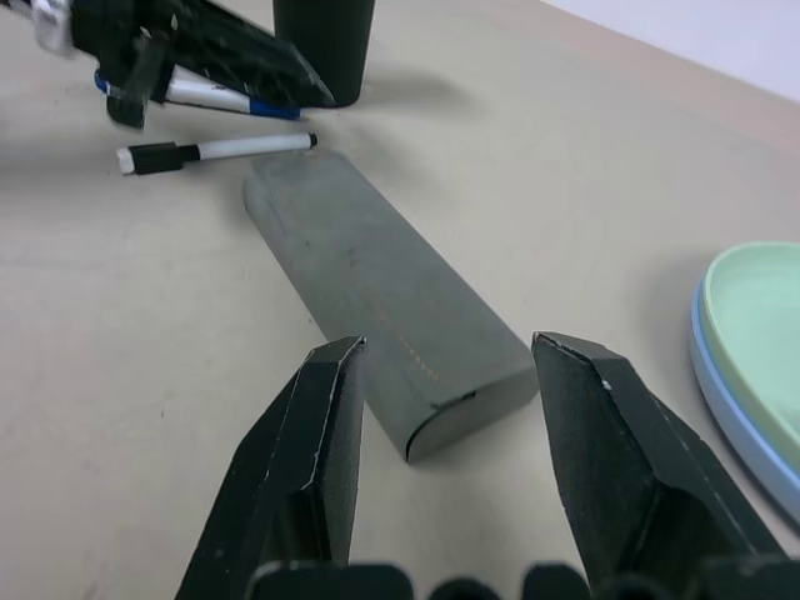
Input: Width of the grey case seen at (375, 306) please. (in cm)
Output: 5.8 centimetres
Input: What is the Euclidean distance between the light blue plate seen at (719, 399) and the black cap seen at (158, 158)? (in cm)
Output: 27.3 centimetres
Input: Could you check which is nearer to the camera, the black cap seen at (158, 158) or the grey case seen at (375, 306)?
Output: the grey case
